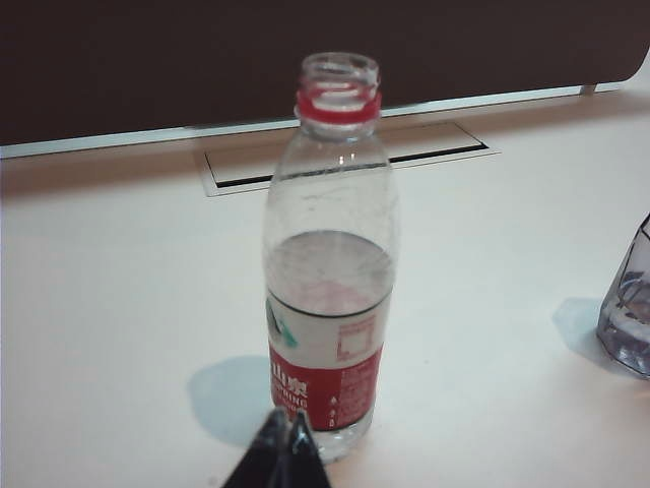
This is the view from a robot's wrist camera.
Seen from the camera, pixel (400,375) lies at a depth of 0.329 metres.
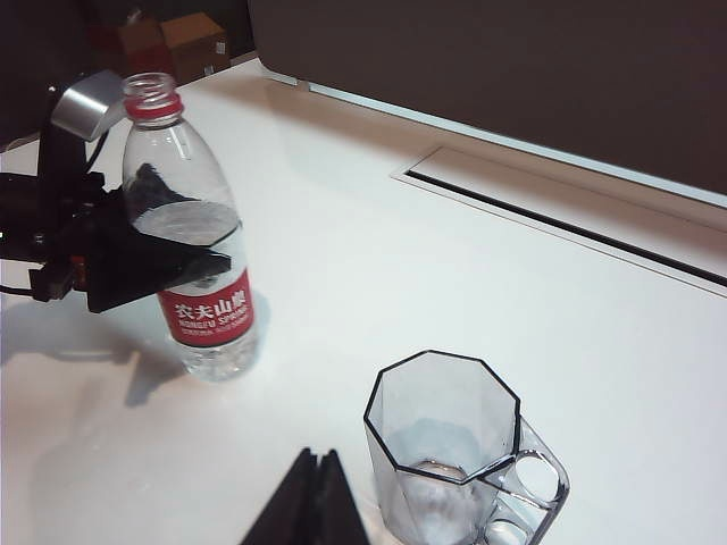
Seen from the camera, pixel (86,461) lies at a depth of 0.365 metres.
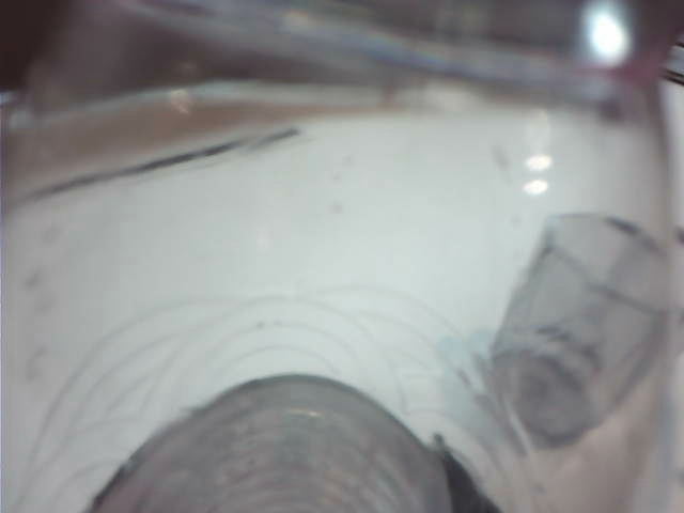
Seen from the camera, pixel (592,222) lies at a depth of 0.258 metres.
